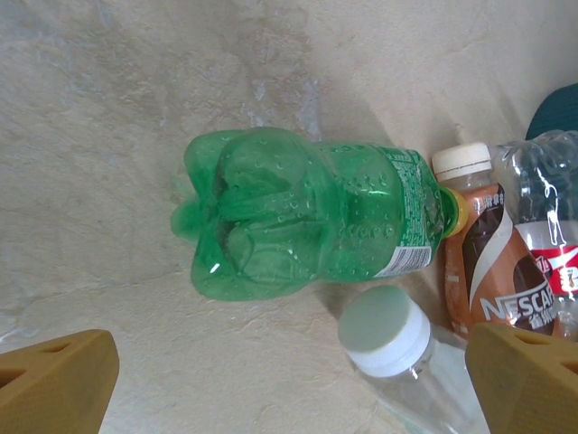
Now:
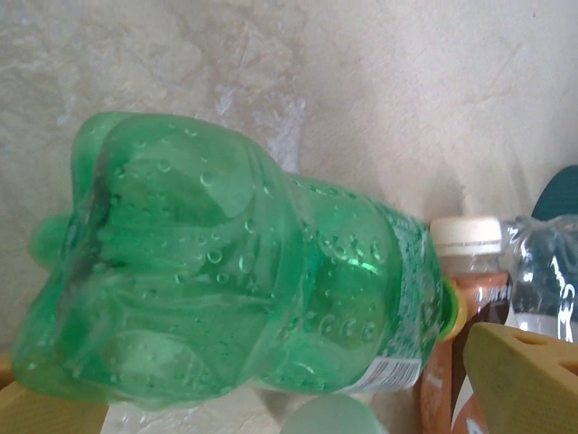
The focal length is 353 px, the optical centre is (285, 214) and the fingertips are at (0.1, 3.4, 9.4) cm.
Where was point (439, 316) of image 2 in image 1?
[441, 216]
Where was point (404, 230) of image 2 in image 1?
[401, 161]
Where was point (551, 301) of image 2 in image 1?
[539, 201]
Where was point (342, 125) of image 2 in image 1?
[347, 91]
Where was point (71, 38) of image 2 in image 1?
[158, 67]
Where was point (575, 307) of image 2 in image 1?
[560, 203]
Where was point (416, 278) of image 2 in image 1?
[416, 192]
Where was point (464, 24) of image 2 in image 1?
out of view
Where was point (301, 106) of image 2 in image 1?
[314, 83]
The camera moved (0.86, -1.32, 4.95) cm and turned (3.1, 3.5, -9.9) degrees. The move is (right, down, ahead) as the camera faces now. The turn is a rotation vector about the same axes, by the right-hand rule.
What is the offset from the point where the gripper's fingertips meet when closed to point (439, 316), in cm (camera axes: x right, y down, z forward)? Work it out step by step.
In image 1: (441, 216)
Lens distortion: small
Corrected for the turn = (441, 216) rotated by (-3.1, -3.5, 9.9) degrees = (412, 259)
Shift in y = 259 − 316 = -57 px
Pixels from centre = 259 − 214 = 45 px
Depth = (focal length × move down − pixels from centre × move ahead) ÷ shift = (353 × (-1.32) − 45 × 4.95) ÷ (-57) = (-465.96 − 222.75) ÷ (-57) = -688.71 ÷ (-57) = 12.1 cm
Right of the camera = (x − centre x) × depth ÷ focal length = (439 − 285) × 12.1 ÷ 353 = 5.3 cm
Down from the camera = (y − centre y) × depth ÷ focal length = (316 − 214) × 12.1 ÷ 353 = 3.5 cm
From the fingertips = (right, down, depth) − fingertips = (5.3, 3.5, 12.1) − (0.1, 3.4, 9.4) = (5.2, 0.1, 2.7) cm
Would closing now pinch that exact spot? no
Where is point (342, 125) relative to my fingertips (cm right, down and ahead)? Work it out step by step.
In image 1: (347, 91)
Lens distortion: small
Corrected for the turn = (347, 91) rotated by (-3.1, -3.5, 9.9) degrees = (342, 123)
Shift in y = 123 − 125 = -2 px, too small to triangulate
Depth by eye ≈ 15.3 cm
Right of the camera = (x − centre x) × depth ÷ focal length = (342 − 285) × 15.3 ÷ 353 = 2.5 cm
Down from the camera = (y − centre y) × depth ÷ focal length = (125 − 214) × 15.3 ÷ 353 = -3.9 cm
From the fingertips = (right, down, depth) − fingertips = (2.5, -3.9, 15.3) − (0.1, 3.4, 9.4) = (2.4, -7.3, 5.9) cm
Would closing now pinch that exact spot? no
